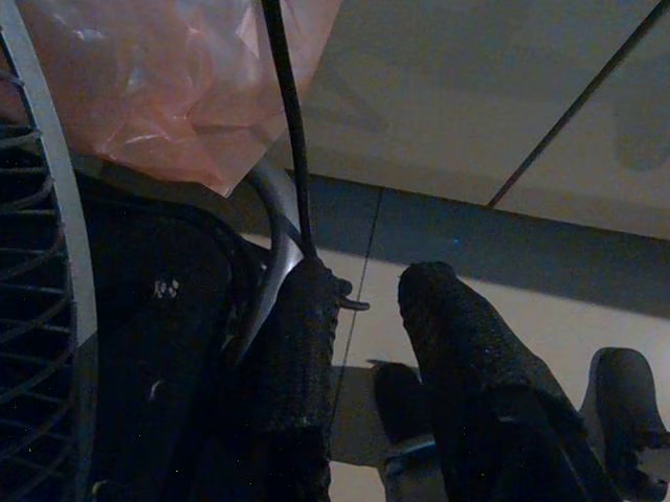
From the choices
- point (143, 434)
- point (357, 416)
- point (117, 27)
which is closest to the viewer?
point (117, 27)

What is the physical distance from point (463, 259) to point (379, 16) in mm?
405

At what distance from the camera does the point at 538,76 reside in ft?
1.038

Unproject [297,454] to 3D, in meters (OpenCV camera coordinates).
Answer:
(-0.006, 0.028, 0.058)

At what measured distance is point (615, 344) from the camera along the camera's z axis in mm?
580

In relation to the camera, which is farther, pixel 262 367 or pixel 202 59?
pixel 202 59

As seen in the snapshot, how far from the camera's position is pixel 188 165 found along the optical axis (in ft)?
0.534

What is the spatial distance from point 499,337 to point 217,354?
208mm

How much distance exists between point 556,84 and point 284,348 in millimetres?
341

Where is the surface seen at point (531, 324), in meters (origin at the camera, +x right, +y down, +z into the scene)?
(0.271, 0.100, 0.597)

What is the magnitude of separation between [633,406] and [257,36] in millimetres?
650

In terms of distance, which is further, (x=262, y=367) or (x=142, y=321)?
(x=142, y=321)

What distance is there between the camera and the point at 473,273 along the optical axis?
62.0cm

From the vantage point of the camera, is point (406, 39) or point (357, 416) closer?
point (406, 39)

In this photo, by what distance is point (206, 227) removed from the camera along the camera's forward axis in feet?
0.882

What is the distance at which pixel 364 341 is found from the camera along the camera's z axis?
2.071ft

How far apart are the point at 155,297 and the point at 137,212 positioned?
0.059 m

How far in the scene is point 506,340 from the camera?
0.069 metres

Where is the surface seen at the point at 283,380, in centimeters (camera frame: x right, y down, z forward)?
(-0.9, 1.9, 6.3)

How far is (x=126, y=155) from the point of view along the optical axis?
0.473ft

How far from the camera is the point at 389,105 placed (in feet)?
1.303

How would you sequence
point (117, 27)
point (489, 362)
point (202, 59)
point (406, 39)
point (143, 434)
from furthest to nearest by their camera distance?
point (406, 39)
point (143, 434)
point (202, 59)
point (117, 27)
point (489, 362)
